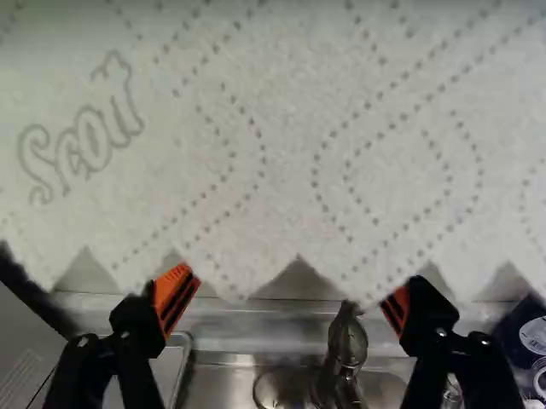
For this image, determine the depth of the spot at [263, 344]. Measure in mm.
Close to 401mm.
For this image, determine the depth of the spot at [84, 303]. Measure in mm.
Close to 373mm.
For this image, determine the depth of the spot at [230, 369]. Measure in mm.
Close to 370mm.
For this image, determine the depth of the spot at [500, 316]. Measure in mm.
Close to 358mm.
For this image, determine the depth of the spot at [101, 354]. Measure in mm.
Close to 100mm.
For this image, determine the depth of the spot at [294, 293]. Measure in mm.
Close to 371mm.
